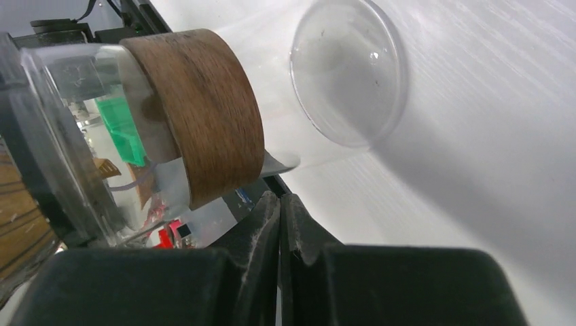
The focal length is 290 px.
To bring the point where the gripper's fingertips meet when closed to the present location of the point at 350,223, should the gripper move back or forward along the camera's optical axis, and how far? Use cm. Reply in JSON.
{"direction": "forward", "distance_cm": 6.4}

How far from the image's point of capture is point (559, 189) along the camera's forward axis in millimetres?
106

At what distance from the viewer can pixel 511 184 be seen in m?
0.118

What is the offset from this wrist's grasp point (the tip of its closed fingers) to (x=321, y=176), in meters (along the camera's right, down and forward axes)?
(0.029, -0.007, 0.071)

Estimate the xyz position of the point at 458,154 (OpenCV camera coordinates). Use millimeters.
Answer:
(78, -3, 131)

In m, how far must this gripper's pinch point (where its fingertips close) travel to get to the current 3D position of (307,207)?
0.109

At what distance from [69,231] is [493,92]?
15.1 cm

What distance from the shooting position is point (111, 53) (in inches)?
3.61

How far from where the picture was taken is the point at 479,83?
0.114m

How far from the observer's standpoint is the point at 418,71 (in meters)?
0.132

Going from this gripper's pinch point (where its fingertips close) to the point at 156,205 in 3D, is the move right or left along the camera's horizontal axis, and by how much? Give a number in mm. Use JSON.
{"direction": "left", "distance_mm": 40}

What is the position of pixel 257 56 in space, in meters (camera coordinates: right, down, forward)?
(-0.022, -0.083, 0.230)

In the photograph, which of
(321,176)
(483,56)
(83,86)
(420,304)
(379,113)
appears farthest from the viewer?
(321,176)

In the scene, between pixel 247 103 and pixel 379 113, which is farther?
pixel 379 113

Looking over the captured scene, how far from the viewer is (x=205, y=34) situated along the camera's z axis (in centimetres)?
10.8

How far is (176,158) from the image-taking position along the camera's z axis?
0.302ft

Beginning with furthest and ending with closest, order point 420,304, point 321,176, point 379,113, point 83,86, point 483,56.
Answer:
point 321,176 > point 379,113 > point 483,56 > point 83,86 > point 420,304

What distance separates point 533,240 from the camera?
119 mm

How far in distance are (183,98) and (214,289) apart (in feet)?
0.228

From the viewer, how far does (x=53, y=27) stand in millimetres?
345

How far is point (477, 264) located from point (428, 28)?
11.9 centimetres

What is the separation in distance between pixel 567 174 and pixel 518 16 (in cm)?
5.8

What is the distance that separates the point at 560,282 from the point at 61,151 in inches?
7.22

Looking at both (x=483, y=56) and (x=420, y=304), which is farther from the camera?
(x=483, y=56)

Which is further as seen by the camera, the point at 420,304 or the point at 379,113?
the point at 379,113

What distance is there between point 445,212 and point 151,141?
138 mm

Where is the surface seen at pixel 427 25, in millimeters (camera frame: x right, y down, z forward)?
(59, -57, 122)
